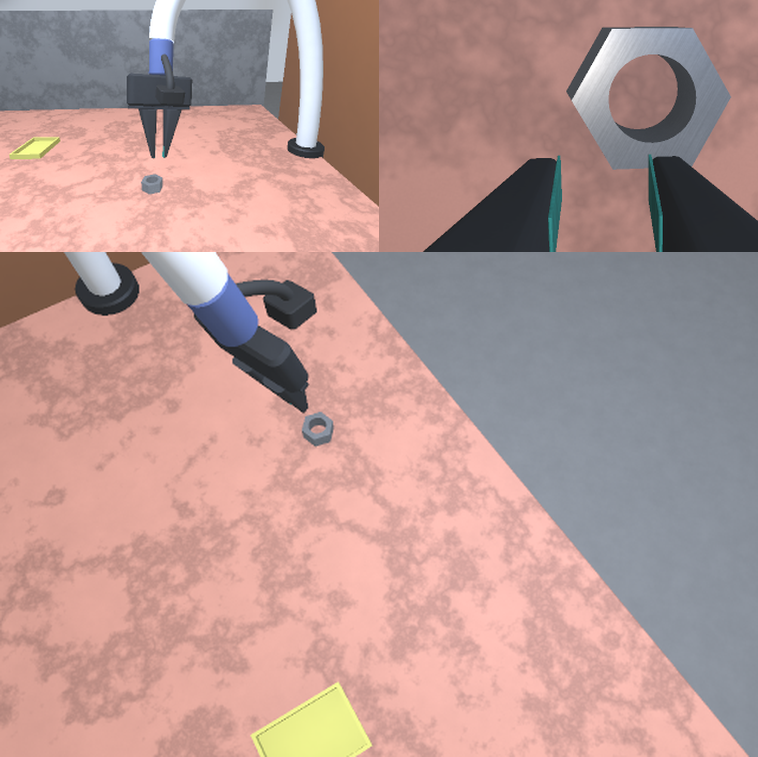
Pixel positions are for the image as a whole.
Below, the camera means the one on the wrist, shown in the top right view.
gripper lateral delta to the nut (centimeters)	2.4 right
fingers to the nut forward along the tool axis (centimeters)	5.1
